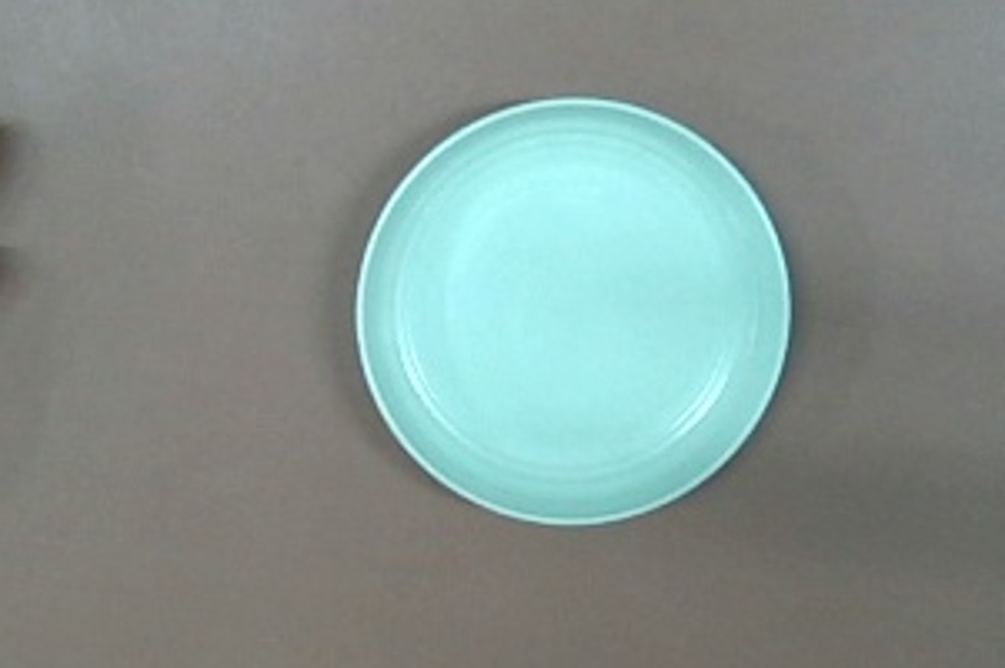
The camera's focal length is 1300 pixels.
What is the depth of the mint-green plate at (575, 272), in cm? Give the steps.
Real size ~ 19.8 cm
Edges: (358, 310), (789, 310)
Size in pixels = 789 - 358 = 431 px
Depth = focal length * real size / size in pixels = 1300 * 19.8 / 431 = 59.7 cm
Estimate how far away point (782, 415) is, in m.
0.62
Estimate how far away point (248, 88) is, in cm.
60.8
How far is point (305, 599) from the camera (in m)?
0.64
